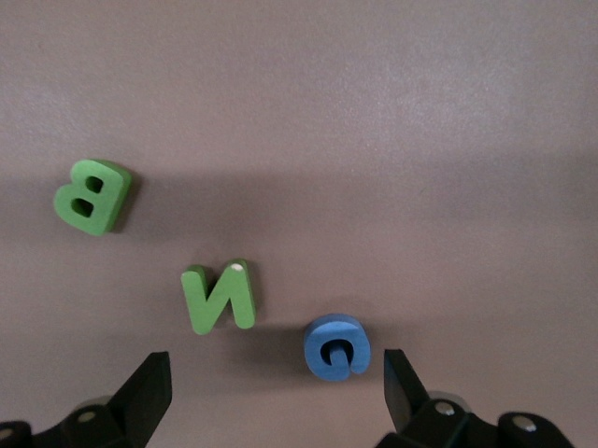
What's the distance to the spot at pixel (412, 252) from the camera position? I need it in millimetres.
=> roughly 168 millimetres
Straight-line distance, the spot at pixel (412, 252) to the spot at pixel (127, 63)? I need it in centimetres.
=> roughly 15 centimetres
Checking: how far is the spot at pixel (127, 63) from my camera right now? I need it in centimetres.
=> roughly 15 centimetres
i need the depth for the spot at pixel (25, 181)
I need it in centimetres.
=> roughly 16 centimetres
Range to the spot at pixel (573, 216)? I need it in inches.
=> roughly 7 inches
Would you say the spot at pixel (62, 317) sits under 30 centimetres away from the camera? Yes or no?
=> yes
